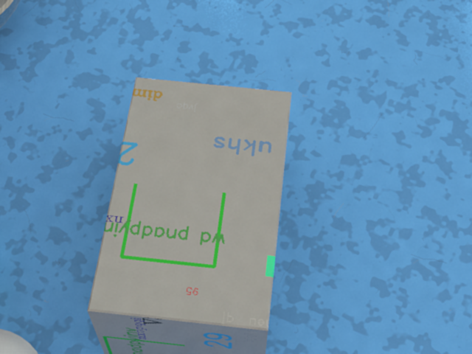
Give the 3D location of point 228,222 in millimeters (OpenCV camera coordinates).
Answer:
(-4, 21, 412)

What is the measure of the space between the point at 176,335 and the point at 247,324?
0.125ft

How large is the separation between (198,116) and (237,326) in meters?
0.112

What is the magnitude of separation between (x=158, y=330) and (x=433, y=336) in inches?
5.71

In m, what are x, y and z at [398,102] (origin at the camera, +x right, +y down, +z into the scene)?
(0.096, -0.044, 0.522)

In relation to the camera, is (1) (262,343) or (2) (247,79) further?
(2) (247,79)

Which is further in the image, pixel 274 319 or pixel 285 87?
pixel 285 87

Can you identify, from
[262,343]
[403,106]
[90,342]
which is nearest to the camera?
[262,343]

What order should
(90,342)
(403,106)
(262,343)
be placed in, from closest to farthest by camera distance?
1. (262,343)
2. (90,342)
3. (403,106)

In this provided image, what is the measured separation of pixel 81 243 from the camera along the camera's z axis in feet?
1.561

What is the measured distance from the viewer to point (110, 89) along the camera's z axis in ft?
1.725

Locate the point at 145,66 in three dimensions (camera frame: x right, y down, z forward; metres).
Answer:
(-0.055, -0.067, 0.534)

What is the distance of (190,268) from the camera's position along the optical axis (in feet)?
1.313

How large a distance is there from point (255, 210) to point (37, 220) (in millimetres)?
136

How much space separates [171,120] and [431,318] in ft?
0.554

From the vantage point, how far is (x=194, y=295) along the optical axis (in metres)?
0.394

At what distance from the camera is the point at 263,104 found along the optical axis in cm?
44.4

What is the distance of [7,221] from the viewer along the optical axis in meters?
0.482

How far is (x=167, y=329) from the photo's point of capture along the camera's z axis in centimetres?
40.0

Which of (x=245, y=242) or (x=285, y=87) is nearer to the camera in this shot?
(x=245, y=242)

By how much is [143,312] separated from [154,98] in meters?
0.114

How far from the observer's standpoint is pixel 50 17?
55.2 cm

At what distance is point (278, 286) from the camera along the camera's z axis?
0.464 meters
